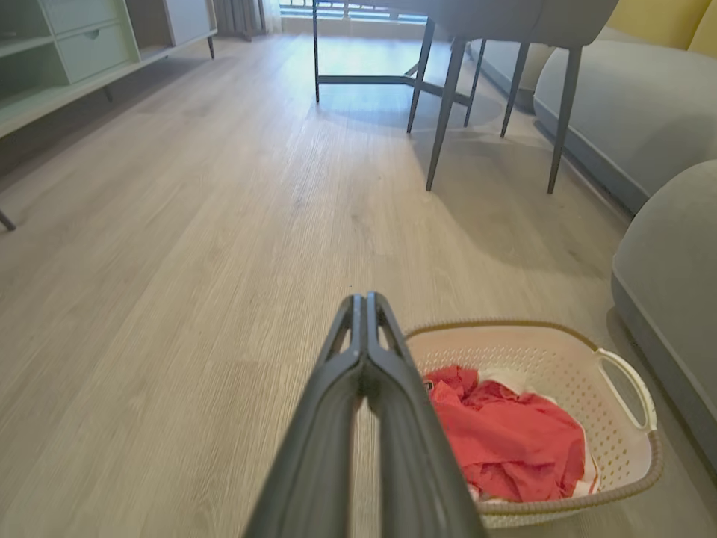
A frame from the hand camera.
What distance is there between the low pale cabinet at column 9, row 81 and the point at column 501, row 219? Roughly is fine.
1718 mm
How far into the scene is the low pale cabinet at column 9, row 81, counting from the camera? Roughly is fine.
1231 mm
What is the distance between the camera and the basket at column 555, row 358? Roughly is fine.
528 mm
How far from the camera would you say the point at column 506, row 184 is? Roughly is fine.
1147 mm
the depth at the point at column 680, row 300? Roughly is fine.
503 mm
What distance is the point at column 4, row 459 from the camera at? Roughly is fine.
521 mm
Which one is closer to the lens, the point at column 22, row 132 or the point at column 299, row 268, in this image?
the point at column 299, row 268
